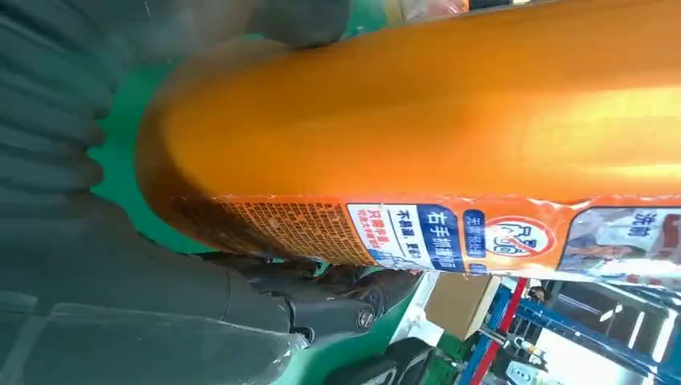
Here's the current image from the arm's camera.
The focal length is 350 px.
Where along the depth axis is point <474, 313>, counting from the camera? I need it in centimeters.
About 87 centimeters.
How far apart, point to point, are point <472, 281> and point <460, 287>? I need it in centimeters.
About 3 centimeters.
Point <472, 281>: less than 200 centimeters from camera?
Yes.
